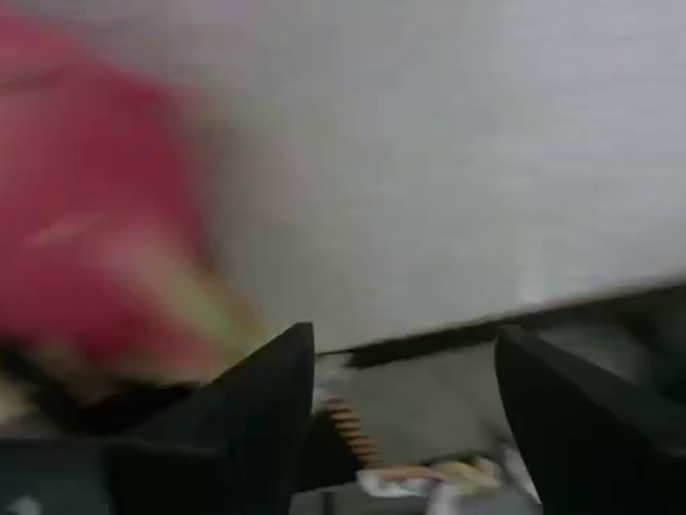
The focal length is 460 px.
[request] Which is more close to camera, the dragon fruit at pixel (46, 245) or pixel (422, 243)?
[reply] The dragon fruit at pixel (46, 245)
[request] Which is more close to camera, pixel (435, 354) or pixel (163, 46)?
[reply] Pixel (163, 46)
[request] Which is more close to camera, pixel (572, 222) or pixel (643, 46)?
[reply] Pixel (643, 46)
